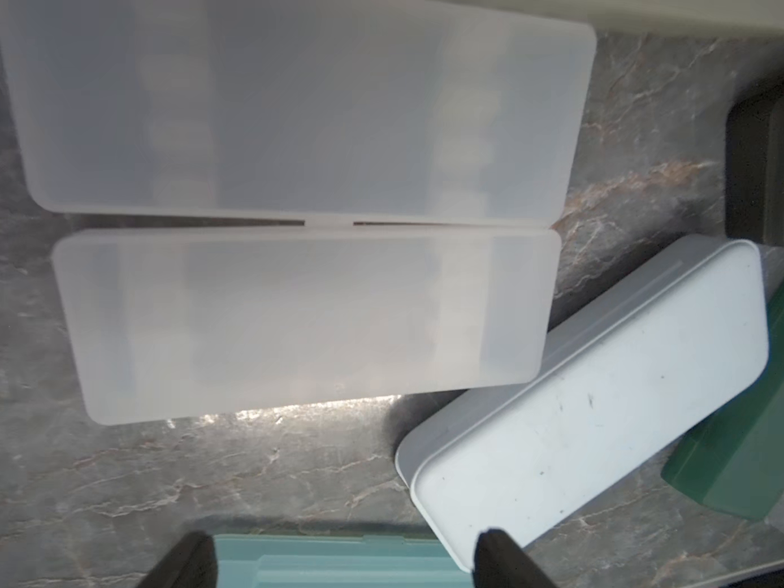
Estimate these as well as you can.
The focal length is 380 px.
To grab the green case seen at 735,462, do I steer left or right? -> Right
From the tips of the fingers, how far forward along the approach axis is the green case seen at 735,462? Roughly is fine. -> 11 cm
